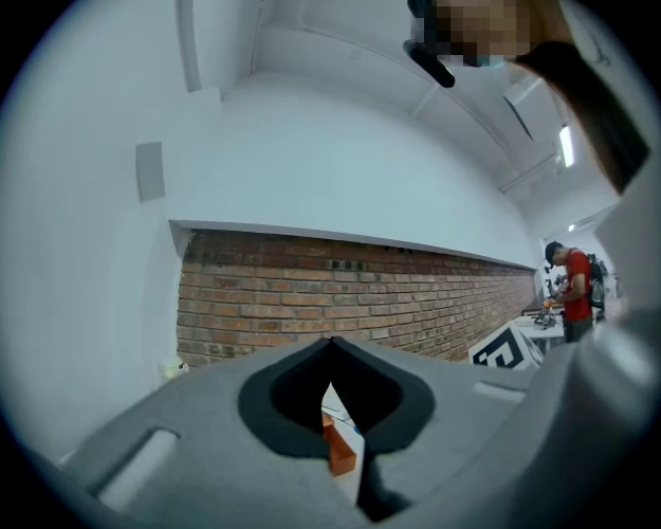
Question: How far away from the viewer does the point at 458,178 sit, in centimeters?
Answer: 123.2 cm

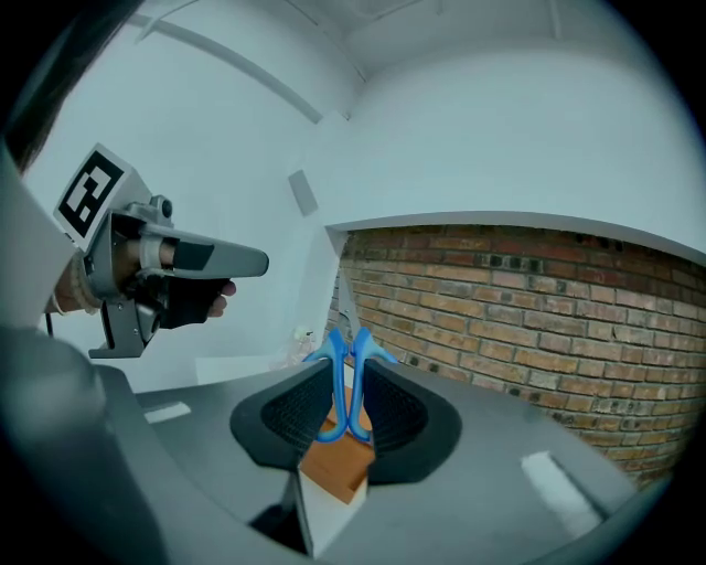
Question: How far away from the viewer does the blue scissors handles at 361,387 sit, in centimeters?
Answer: 10.1 cm

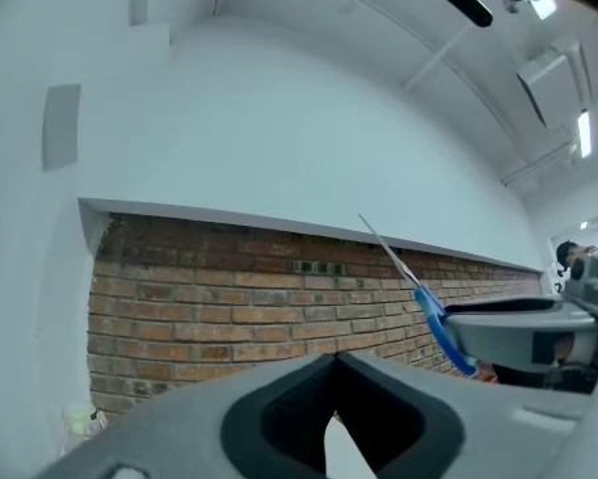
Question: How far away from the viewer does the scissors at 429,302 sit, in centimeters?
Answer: 11.6 cm

